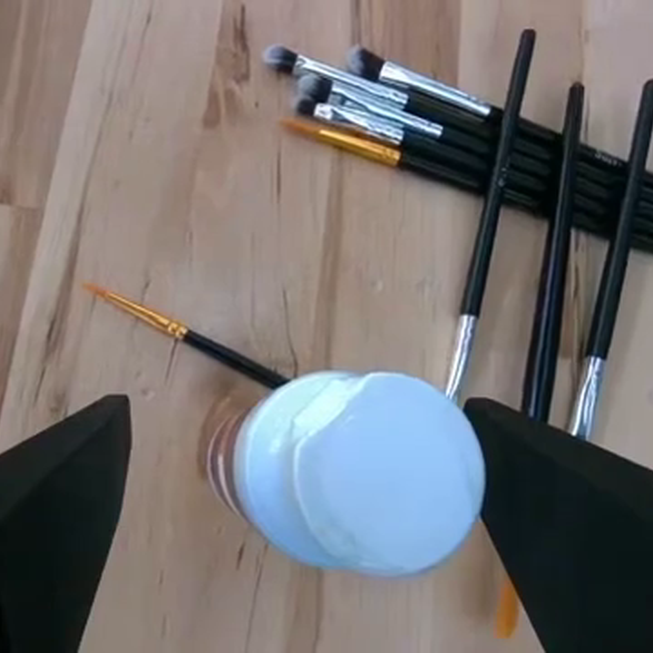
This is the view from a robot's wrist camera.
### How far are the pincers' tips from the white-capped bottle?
Close to 33 millimeters.

